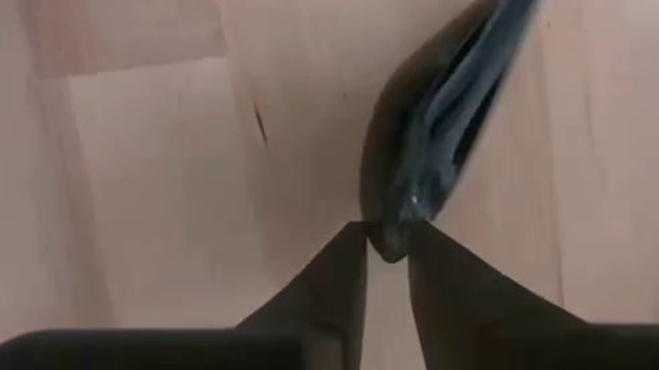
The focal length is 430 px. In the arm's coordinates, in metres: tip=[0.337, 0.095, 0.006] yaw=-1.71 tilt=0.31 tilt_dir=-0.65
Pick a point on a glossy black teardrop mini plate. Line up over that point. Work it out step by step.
Glossy black teardrop mini plate: at (451, 96)
Where the gripper would land: (391, 238)
Offset right in the picture: about 0.013 m
Offset up in the picture: about 0.035 m
Picture right, in the arm's axes = (cos(yaw), sin(yaw)) = (cos(-1.71), sin(-1.71)) = (-0.139, -0.990)
Picture up, in the arm's axes = (-sin(yaw), cos(yaw)) = (0.990, -0.139)
Move = offset right * picture right + offset up * picture up = 0.013 * (-0.139, -0.990) + 0.035 * (0.990, -0.139) = (0.033, -0.018) m
Target = tip + move = (0.337, 0.095) + (0.033, -0.018) = (0.370, 0.077) m
Distance to move = sqrt(0.033^2 + (-0.018)^2) = 0.038 m
Lined up before moving (within 0.02 m)? 0.038 >= 0.02, so no
